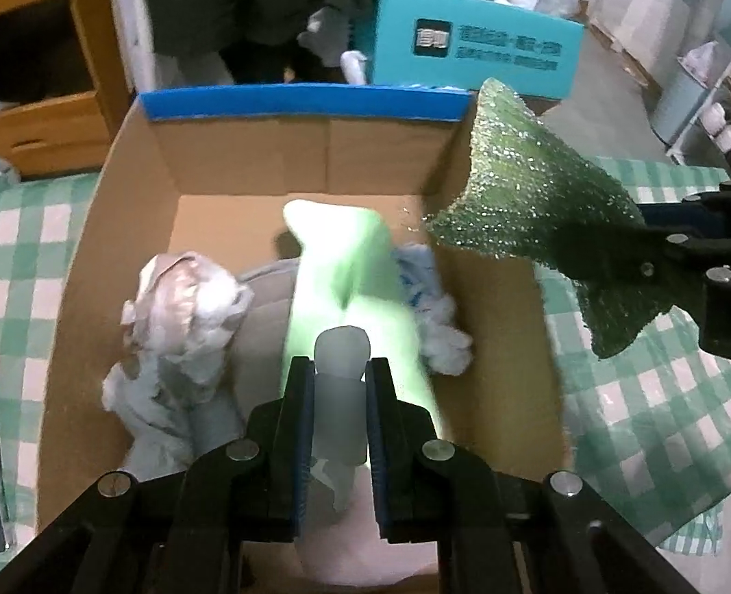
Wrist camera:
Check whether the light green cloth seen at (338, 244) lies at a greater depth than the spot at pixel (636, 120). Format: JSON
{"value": false}
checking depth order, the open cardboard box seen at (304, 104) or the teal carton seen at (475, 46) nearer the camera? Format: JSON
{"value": "open cardboard box"}
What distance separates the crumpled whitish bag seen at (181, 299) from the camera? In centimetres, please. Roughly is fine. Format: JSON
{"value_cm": 20}
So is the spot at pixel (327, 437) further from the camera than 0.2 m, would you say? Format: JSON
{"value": false}
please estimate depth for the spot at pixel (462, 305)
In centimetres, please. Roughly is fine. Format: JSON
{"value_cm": 28}
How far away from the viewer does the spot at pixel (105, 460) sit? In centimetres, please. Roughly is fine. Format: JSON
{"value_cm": 19}
